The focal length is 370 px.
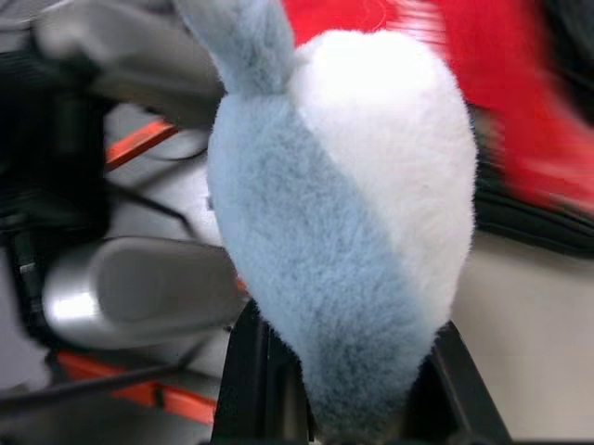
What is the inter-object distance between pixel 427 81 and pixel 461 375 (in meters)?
0.052

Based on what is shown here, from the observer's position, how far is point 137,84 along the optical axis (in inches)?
11.85

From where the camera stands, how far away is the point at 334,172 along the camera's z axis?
0.054m

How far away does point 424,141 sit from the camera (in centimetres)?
6.1

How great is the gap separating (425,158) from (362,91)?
0.050 ft

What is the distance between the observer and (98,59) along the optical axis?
0.270 meters

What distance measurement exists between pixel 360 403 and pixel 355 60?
58mm

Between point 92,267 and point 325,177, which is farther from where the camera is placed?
point 92,267

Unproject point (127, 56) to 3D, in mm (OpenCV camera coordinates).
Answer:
(-126, -128, 283)

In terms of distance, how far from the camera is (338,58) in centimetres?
6.2

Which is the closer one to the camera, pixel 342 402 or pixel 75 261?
pixel 342 402

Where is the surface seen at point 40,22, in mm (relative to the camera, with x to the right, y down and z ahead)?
(-177, -140, 258)

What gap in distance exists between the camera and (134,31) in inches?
11.20

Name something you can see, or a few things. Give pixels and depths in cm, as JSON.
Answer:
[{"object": "plush toy", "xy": [353, 213], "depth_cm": 5.4}]

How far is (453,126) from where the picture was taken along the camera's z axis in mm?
64

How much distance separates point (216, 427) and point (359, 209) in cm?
4.0

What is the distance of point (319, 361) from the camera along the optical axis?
0.194 feet
